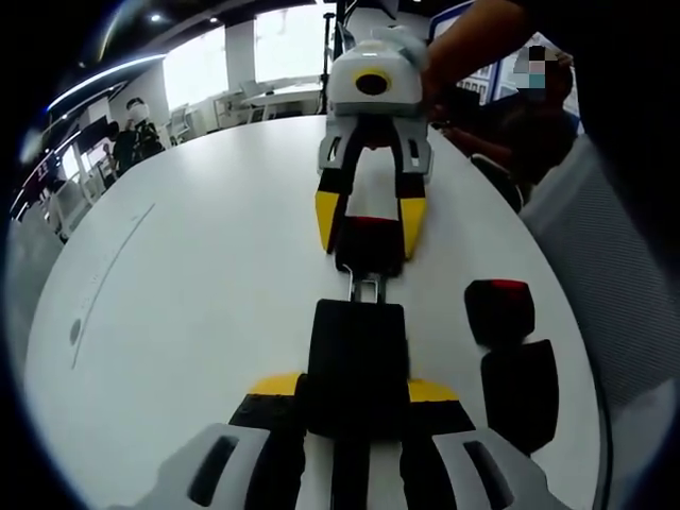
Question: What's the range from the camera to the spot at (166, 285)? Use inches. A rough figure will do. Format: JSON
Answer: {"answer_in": 7}

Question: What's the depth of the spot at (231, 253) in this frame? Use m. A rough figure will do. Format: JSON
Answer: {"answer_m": 0.19}

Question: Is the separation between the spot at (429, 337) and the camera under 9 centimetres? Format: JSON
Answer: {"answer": false}

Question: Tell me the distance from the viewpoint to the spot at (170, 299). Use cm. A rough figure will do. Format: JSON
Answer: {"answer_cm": 16}

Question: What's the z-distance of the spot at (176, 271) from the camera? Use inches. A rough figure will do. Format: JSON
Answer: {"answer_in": 7}

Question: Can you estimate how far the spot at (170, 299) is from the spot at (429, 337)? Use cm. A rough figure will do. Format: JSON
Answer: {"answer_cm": 22}

